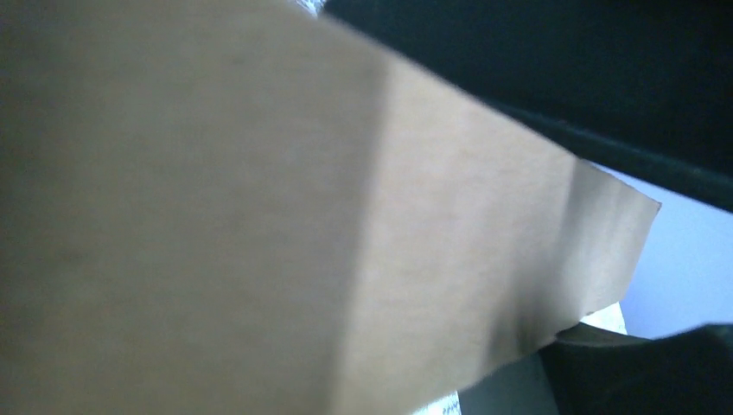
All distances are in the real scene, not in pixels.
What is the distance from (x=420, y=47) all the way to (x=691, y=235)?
610 mm

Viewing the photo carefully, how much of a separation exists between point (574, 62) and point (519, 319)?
0.136 ft

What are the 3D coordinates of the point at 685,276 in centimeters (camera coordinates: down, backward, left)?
(8.9, -50.4, -43.5)

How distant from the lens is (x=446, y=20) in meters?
0.063

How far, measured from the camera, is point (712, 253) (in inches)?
19.11

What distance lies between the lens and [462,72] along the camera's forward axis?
63 millimetres

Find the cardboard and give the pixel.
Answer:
(260, 217)

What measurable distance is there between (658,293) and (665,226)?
0.098 m

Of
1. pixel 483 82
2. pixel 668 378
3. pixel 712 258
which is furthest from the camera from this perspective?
pixel 712 258

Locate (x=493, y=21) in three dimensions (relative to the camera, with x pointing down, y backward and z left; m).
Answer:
(-0.031, -0.060, -0.021)

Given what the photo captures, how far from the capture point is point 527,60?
2.39 inches

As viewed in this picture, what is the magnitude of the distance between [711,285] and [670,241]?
7.0 centimetres

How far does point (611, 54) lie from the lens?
0.055m

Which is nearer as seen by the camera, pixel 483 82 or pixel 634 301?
pixel 483 82

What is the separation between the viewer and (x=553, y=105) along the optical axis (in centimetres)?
6.0

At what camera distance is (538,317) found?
64mm

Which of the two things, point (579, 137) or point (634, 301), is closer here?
point (579, 137)

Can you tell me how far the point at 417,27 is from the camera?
65 mm
